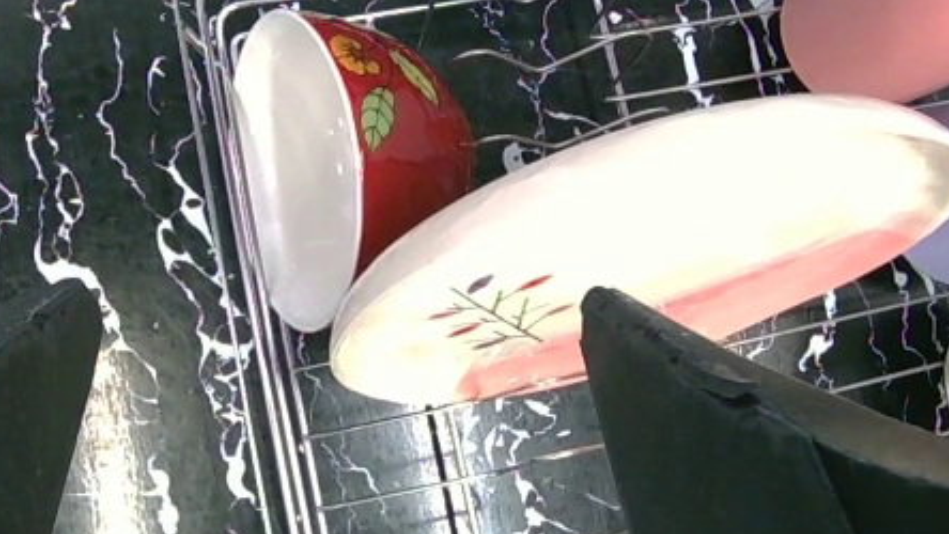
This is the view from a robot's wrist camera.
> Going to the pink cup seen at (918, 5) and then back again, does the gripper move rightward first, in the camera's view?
yes
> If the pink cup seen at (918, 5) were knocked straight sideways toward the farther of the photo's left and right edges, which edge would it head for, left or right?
left
